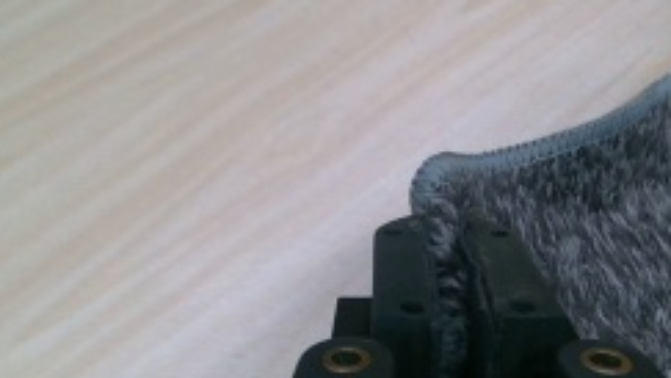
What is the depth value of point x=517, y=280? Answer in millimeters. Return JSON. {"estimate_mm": 87}
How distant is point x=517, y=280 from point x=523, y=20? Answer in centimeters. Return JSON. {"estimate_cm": 14.4}
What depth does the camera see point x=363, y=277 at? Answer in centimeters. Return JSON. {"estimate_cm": 17.3}
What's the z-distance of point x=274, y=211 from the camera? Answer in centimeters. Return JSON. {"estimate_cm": 18.8}
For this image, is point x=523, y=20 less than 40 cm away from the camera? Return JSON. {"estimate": true}
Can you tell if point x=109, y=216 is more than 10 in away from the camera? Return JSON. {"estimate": false}
